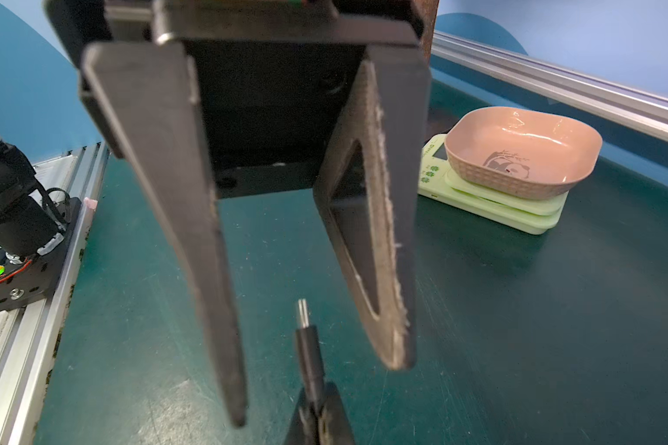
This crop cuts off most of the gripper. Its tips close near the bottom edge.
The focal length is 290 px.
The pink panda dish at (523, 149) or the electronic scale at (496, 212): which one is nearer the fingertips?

the electronic scale

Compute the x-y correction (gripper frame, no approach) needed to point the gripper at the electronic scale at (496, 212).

right: 0.208 m, down: 0.037 m

